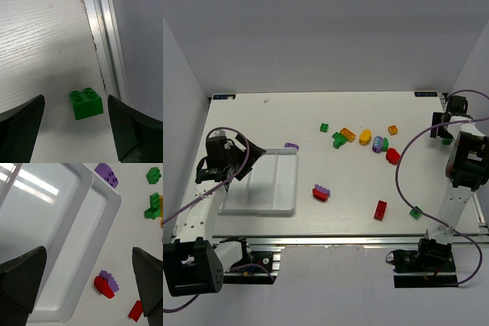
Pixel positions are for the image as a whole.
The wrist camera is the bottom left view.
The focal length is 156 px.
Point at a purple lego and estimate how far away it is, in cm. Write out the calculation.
Pixel: (107, 175)
Opposite edges: (98, 164), (118, 183)
Apparent size = sqrt((118 - 98)^2 + (183 - 164)^2) = 28 px
Actual size: about 5.7 cm
Distance from the camera = focal length * actual size / apparent size = 156 * 5.7 / 28 = 31.8 cm
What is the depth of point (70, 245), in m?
0.306
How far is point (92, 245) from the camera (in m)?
0.325
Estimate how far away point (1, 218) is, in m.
0.217
